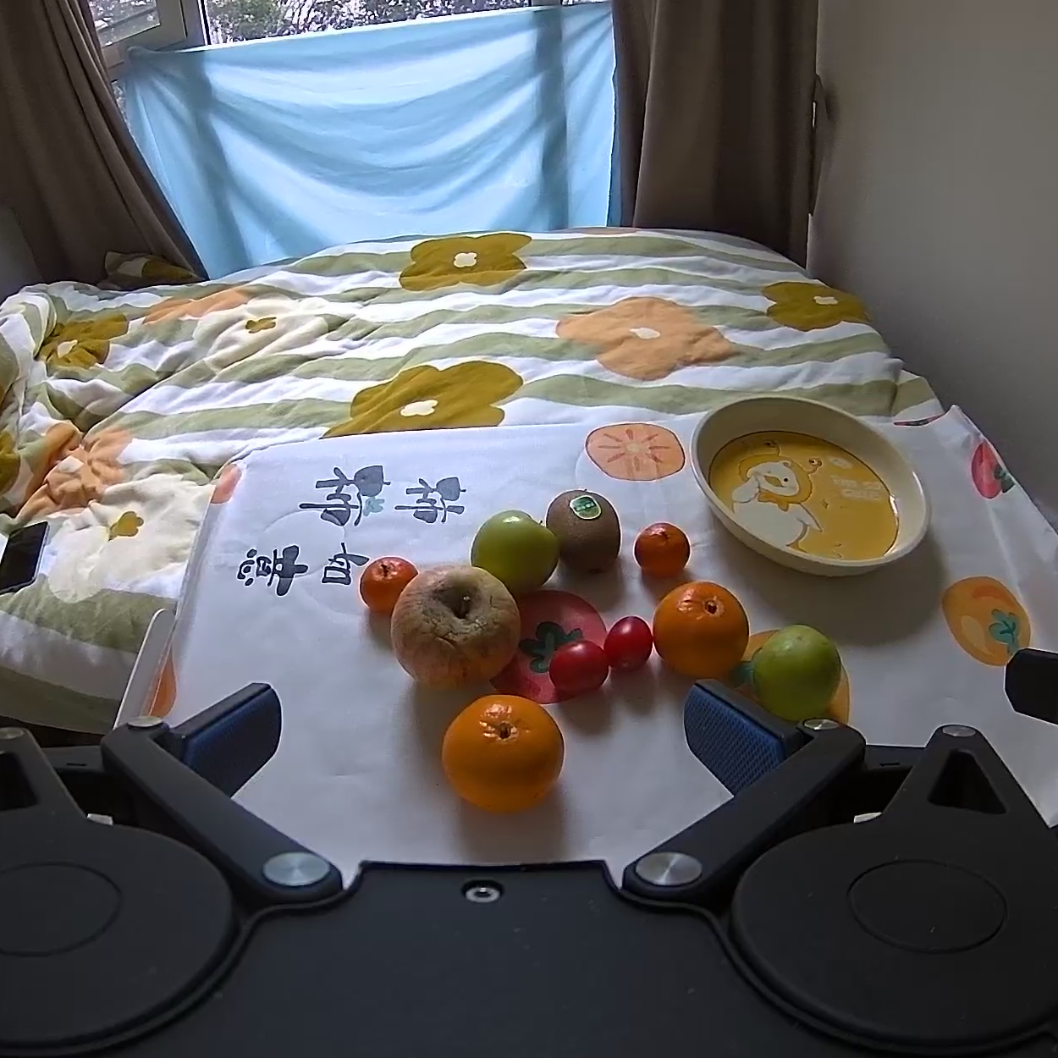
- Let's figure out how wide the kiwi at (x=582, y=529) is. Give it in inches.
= 1.7
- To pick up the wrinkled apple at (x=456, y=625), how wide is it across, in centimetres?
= 7.0
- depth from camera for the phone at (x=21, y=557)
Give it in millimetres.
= 733
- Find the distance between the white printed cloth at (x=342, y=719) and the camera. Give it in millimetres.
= 354
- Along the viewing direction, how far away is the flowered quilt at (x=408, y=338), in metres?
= 1.049
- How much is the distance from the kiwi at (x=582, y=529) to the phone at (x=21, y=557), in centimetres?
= 80.0
